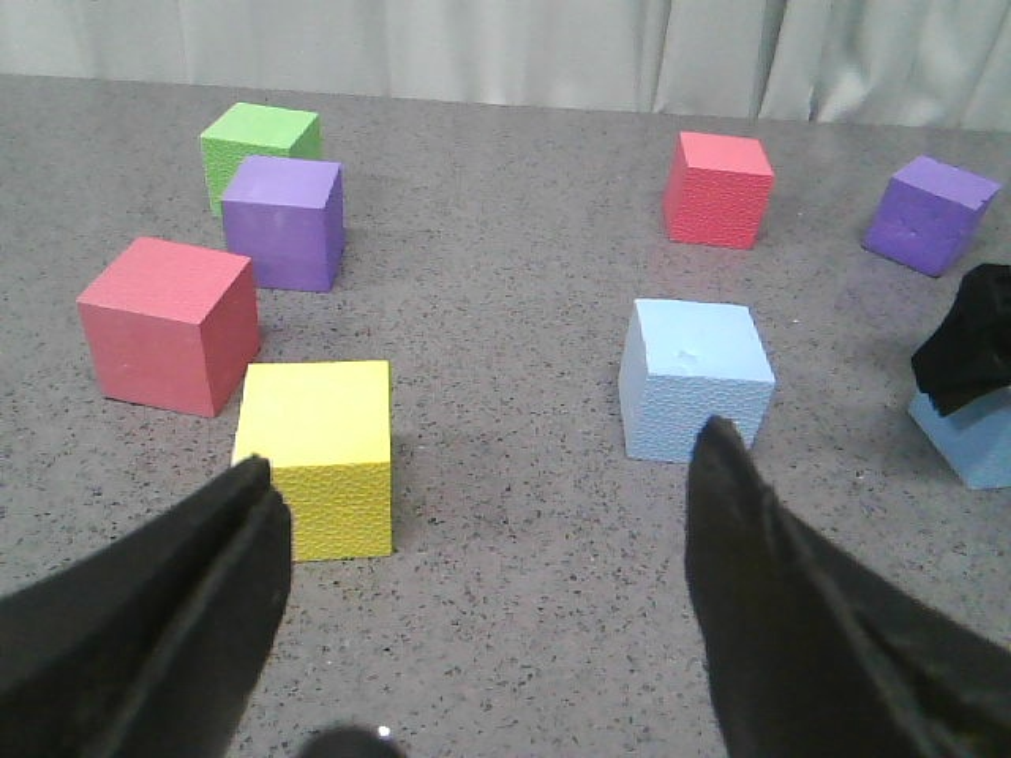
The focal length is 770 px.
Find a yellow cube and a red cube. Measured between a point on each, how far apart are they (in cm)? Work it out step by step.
Yellow cube: at (310, 417), depth ≈ 31.6 cm
Red cube: at (169, 322), depth ≈ 35.9 cm
Gap across the image ≈ 8.5 cm
Depth gap = 35.9 − 31.6 = 4.3 cm
Straight-line distance = √(gap across the image² + depth gap²) = √(8.5² + 4.3²) = 9.5 cm
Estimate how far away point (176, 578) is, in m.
0.081
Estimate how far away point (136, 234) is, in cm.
52.3
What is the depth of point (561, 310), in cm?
49.5
